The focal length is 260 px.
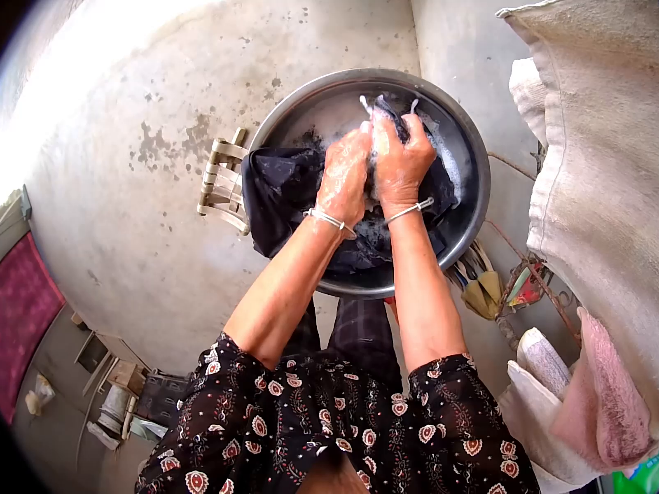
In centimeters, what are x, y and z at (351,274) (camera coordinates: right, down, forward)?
(4.0, 4.9, 45.5)

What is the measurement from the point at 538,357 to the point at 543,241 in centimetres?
12.1

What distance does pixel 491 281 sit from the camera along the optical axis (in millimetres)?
370

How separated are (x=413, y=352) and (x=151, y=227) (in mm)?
1401

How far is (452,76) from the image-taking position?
1.647 feet

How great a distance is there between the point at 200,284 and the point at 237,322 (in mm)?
1321

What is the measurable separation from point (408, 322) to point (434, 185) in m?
0.211

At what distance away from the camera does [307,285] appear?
0.271m

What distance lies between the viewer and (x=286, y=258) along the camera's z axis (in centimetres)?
26.3

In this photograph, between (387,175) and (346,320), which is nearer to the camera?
(387,175)

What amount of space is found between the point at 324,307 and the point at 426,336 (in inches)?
44.39

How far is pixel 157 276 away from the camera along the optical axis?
1.316m

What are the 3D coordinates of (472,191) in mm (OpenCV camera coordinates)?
(225, -89, 352)

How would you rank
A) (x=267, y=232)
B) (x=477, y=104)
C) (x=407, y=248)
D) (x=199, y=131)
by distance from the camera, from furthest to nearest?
(x=199, y=131) → (x=477, y=104) → (x=267, y=232) → (x=407, y=248)

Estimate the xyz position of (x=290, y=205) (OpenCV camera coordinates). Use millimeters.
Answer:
(-56, -59, 359)

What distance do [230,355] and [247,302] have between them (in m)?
0.061

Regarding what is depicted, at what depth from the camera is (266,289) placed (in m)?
0.256

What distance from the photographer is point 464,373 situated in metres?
0.212

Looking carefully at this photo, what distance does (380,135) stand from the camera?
25.2 cm

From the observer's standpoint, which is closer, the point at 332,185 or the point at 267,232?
the point at 332,185

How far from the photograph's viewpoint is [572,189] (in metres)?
0.125

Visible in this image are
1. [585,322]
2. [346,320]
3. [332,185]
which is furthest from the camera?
[346,320]

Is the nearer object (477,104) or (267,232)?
(267,232)
